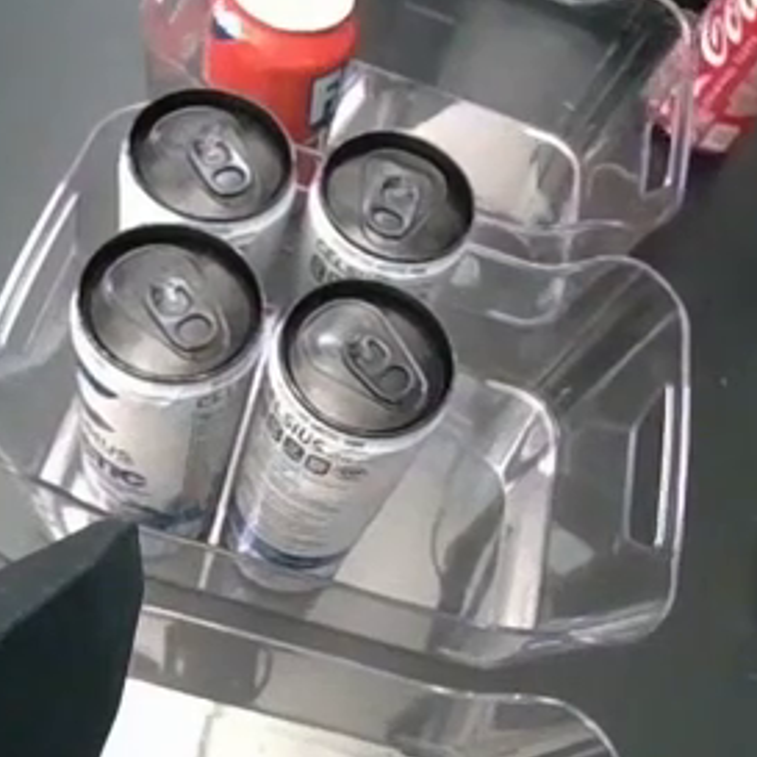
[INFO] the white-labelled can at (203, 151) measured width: 5.5cm
